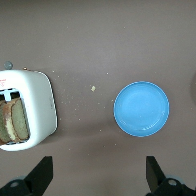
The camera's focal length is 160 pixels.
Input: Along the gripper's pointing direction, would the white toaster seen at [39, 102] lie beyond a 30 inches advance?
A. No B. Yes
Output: A
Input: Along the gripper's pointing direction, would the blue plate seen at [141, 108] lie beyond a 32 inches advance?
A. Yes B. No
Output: B
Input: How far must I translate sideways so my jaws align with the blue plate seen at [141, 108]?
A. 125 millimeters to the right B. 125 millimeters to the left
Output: A
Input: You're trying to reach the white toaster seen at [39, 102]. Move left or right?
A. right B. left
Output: B
